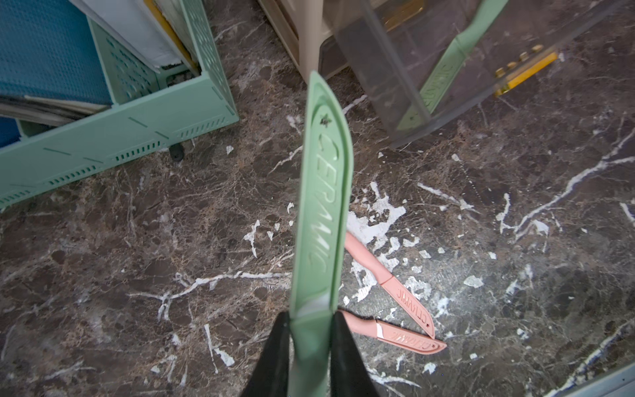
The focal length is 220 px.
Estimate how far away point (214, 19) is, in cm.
28.5
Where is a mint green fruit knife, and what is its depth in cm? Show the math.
Position in the image: (327, 156)
Endpoints: (297, 233), (345, 237)
Span in pixels = √((345 − 297)² + (237 − 233)²) = 48 px
True span ≈ 1.8 cm
Distance = focal length × true span ÷ span in pixels = 220 × 1.8 ÷ 48 = 8.2 cm
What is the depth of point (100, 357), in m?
0.265
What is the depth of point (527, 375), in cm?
27.1
